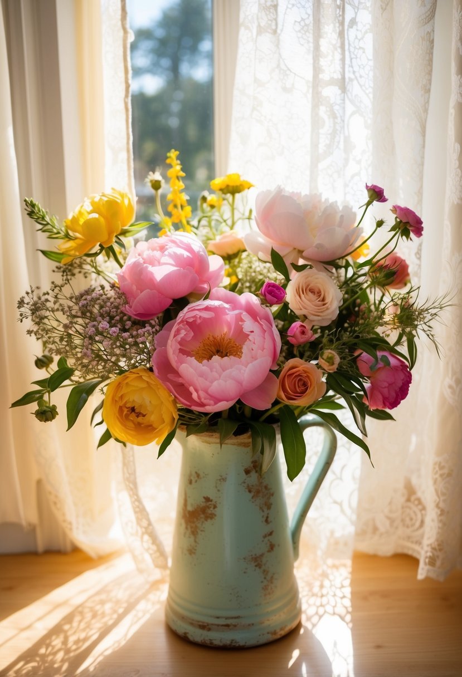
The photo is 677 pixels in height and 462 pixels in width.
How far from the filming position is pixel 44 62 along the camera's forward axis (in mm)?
1010

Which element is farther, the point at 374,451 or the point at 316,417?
the point at 374,451

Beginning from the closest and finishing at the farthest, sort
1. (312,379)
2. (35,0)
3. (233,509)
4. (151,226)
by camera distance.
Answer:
(312,379), (233,509), (35,0), (151,226)

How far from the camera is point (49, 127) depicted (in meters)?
1.03

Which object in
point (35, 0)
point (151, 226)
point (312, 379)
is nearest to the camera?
point (312, 379)

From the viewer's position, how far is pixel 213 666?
0.84 metres

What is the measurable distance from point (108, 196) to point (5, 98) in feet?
1.03

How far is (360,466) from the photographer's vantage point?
1073mm

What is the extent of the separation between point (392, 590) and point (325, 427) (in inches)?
14.2

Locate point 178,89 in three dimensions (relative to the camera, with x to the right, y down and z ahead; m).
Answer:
(-0.10, -0.49, 1.23)

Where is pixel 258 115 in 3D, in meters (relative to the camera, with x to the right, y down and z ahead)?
(0.04, -0.36, 1.02)

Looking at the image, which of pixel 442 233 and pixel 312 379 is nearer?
pixel 312 379

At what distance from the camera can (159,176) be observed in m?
0.90

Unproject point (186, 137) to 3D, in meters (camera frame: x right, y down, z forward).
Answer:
(-0.09, -0.40, 1.24)

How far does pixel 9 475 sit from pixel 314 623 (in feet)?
1.86

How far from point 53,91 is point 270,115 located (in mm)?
355

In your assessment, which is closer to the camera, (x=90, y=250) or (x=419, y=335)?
(x=90, y=250)

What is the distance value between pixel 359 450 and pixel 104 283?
0.52m

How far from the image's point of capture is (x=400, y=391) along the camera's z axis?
75cm

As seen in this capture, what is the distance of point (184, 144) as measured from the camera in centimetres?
124

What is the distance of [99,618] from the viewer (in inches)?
38.1

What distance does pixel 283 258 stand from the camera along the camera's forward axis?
78 cm

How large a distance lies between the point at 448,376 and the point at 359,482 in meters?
0.25
